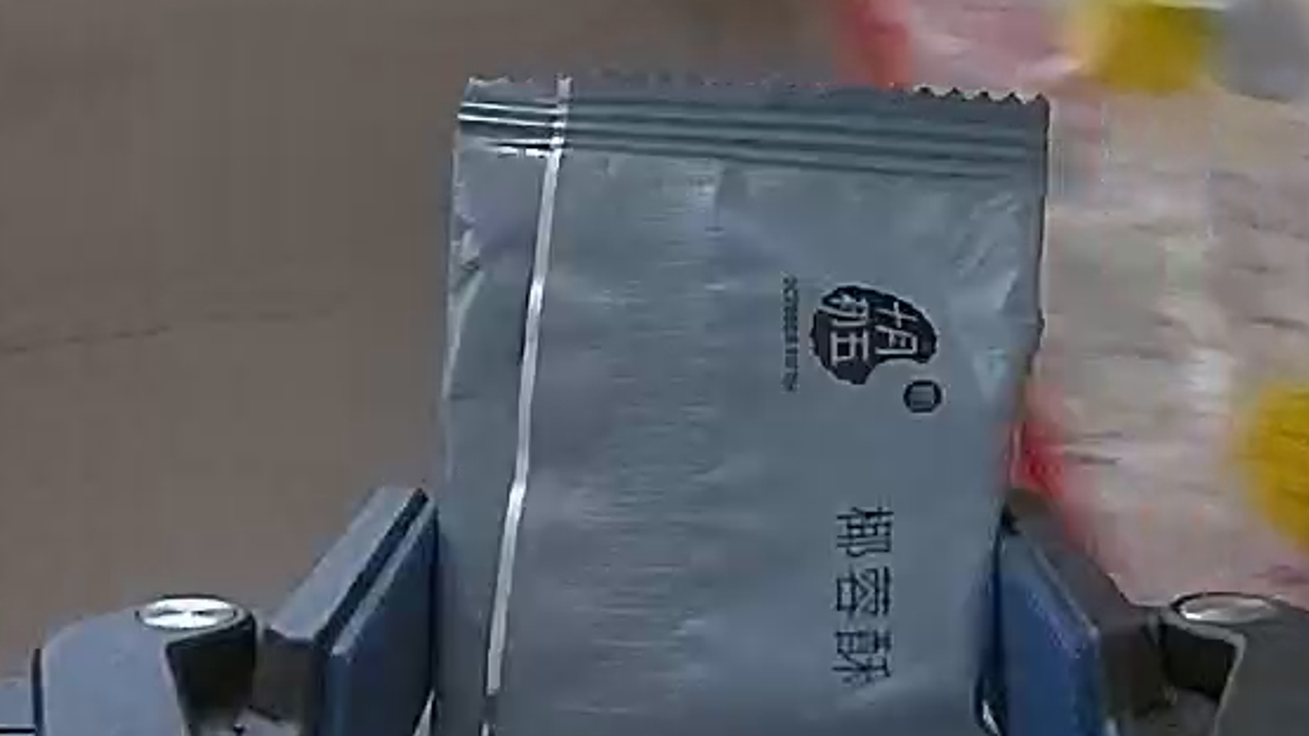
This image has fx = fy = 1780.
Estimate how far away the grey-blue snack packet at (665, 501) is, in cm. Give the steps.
Physical size ≈ 5.0 cm
Endpoints: (434, 508), (1009, 493)
Size in pixels = √((1009 - 434)² + (508 - 493)²) = 575 px
Distance = focal length · physical size / size in pixels = 1780 · 5.0 / 575 = 15.5 cm
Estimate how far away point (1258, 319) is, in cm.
40.6
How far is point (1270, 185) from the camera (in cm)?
43.5
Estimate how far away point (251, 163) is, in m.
0.371
